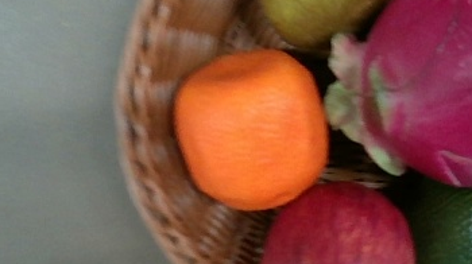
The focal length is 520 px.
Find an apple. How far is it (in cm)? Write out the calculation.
Pixel: (337, 259)
Edges: (262, 259), (414, 259)
Size in the image = 414 - 262 = 152 px
Real size ≈ 6.9 cm
Depth = focal length * real size / size in the image = 520 * 6.9 / 152 = 23.6 cm
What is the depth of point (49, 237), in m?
0.33
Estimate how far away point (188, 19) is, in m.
0.24
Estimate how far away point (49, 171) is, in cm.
32.1
